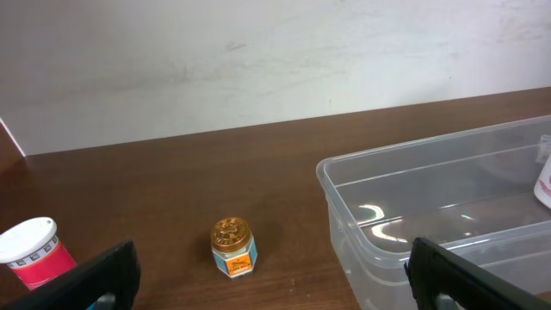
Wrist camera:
remaining fingertip advance to the container at <441, 189>?
=> 20.3 cm
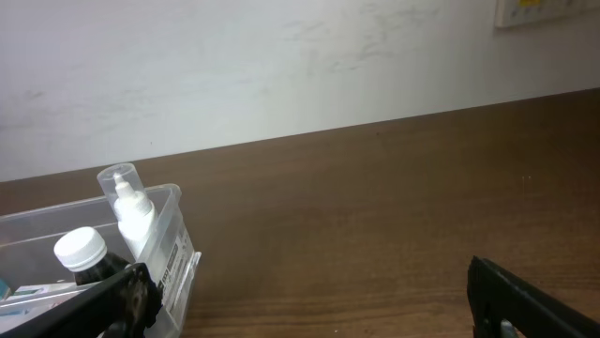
remaining fingertip advance to the container at <32, 229>?
=> 19.7 cm
